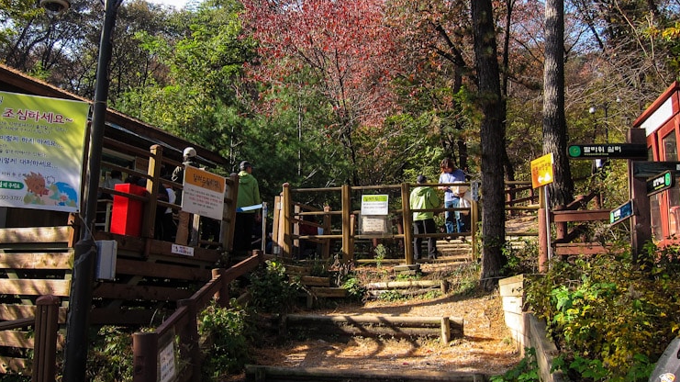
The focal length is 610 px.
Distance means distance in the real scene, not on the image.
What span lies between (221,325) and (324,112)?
11.5 m

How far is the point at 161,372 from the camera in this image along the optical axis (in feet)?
17.2

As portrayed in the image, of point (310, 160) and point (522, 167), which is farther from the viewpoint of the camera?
point (522, 167)

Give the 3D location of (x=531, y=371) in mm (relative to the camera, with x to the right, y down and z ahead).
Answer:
(1804, 1696, 5749)

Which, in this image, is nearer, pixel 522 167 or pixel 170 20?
pixel 522 167

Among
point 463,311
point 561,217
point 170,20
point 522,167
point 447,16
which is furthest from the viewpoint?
point 170,20

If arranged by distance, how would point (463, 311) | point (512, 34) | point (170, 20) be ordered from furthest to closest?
point (170, 20) → point (512, 34) → point (463, 311)

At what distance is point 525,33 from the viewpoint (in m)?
24.7

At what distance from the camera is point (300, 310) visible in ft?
33.3

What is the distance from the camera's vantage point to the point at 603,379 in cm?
465

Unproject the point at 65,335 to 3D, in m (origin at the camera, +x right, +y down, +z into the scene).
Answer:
(-3.11, 1.64, 6.85)

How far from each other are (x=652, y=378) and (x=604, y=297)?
171 cm

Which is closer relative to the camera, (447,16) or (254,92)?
(447,16)

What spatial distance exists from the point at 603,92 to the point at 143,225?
1349cm

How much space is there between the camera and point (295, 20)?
2048 cm

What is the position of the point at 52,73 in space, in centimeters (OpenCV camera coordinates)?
(-1564, -642, 3287)

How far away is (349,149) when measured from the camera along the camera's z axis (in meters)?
19.3

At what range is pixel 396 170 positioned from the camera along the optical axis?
2184 centimetres

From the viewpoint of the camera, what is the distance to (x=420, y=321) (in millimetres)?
8585

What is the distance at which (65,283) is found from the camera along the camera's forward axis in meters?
6.94

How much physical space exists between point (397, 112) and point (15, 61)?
20553mm

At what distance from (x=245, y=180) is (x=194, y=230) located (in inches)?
88.5

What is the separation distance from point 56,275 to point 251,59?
54.8 ft
